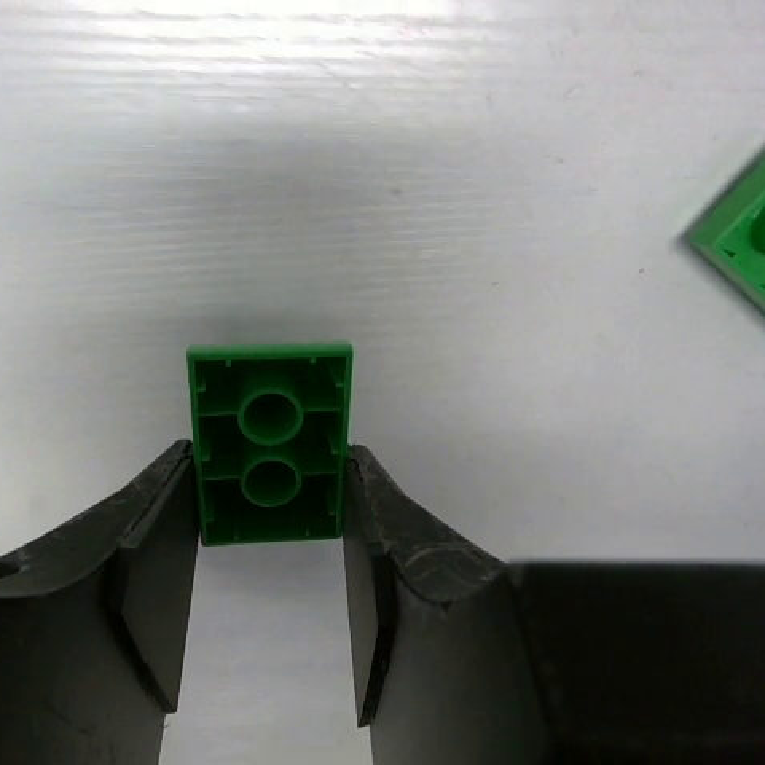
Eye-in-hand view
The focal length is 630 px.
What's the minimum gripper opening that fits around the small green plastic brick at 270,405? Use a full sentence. To fit around the small green plastic brick at 270,405, the fingers should spread 3.2 cm.
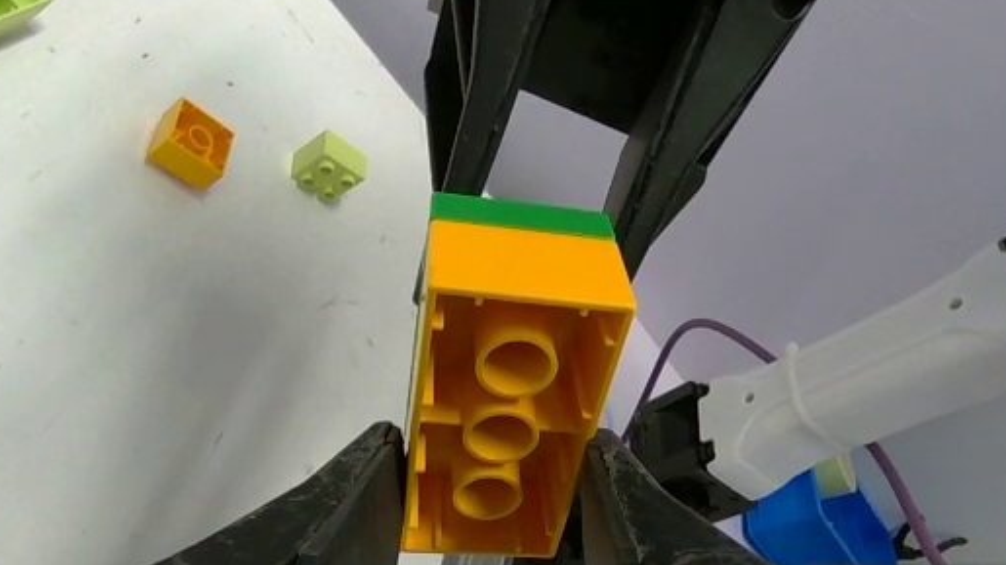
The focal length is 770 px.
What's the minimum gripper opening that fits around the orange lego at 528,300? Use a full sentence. To fit around the orange lego at 528,300, the fingers should spread 3.1 cm.
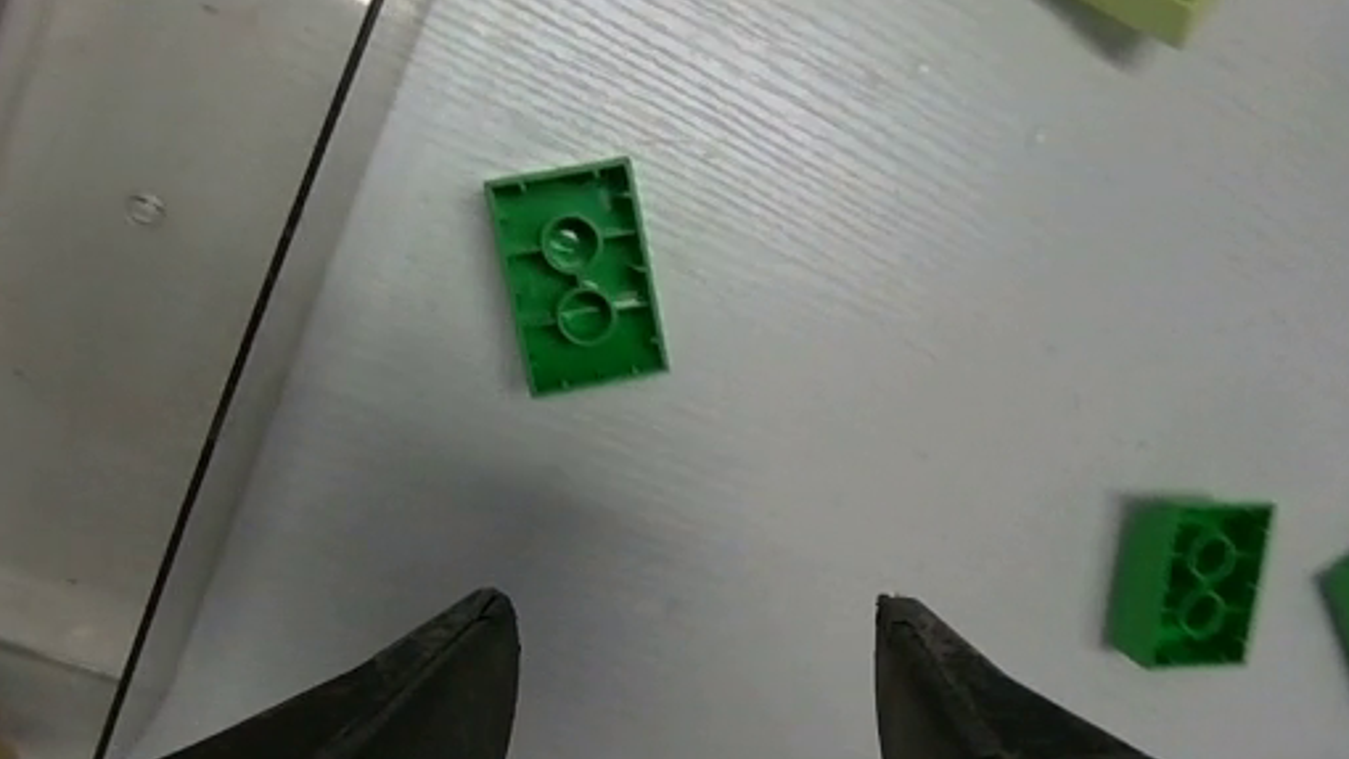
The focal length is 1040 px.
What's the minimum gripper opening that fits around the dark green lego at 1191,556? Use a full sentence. To fit around the dark green lego at 1191,556, the fingers should spread 3.8 cm.
